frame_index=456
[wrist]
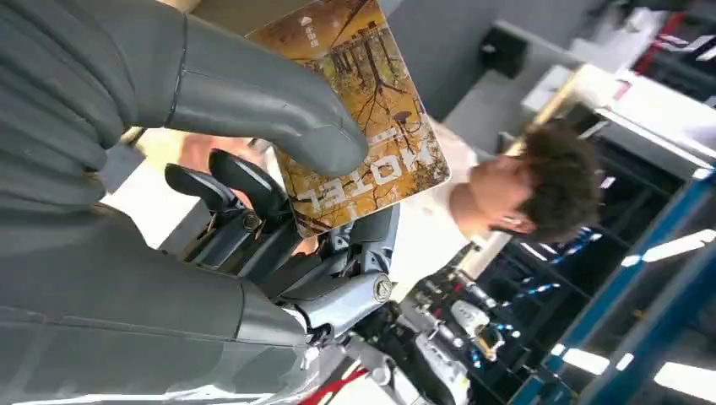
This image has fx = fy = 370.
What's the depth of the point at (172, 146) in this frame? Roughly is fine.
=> approx. 0.5 m
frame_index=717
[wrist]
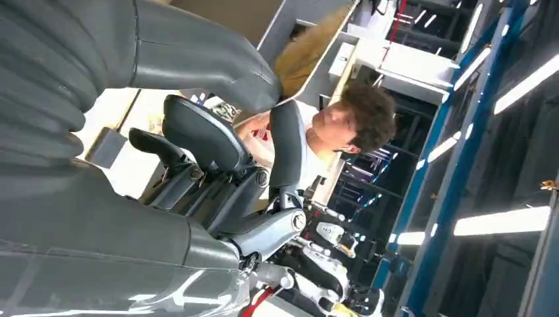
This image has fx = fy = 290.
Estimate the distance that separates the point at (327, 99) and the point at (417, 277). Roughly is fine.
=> approx. 2.6 m
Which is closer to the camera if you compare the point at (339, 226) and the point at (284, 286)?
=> the point at (284, 286)
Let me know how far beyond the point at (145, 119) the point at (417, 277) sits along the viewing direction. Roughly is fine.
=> approx. 3.0 m
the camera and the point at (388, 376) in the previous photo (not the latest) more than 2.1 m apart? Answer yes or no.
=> no
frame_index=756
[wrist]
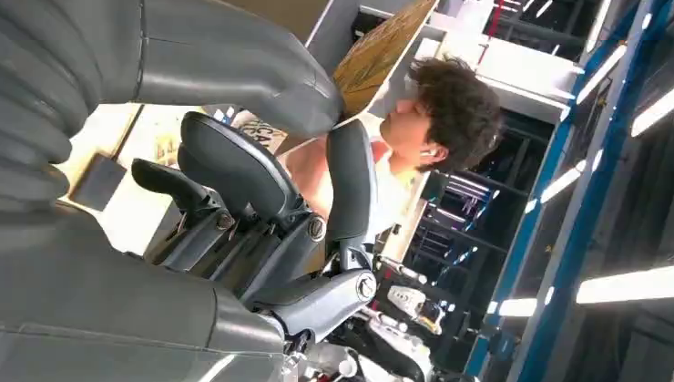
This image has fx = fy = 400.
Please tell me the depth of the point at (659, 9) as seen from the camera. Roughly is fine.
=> approx. 4.1 m
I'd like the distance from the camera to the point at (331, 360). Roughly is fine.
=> approx. 1.8 m
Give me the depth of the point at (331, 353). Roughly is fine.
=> approx. 1.8 m
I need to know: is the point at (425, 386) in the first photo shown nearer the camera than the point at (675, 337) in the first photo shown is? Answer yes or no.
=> yes
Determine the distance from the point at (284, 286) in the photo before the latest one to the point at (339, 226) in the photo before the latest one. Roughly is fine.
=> approx. 2.7 m
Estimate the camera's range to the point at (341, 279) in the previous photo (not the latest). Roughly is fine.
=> approx. 1.9 m
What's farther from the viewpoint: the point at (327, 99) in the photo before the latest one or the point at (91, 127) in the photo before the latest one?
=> the point at (327, 99) in the photo before the latest one
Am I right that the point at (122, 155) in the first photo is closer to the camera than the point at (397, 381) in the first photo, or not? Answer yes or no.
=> yes
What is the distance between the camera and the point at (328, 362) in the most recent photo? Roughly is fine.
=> approx. 1.8 m
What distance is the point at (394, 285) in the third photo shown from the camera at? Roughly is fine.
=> approx. 4.4 m
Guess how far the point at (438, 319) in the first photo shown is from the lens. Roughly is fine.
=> approx. 4.0 m
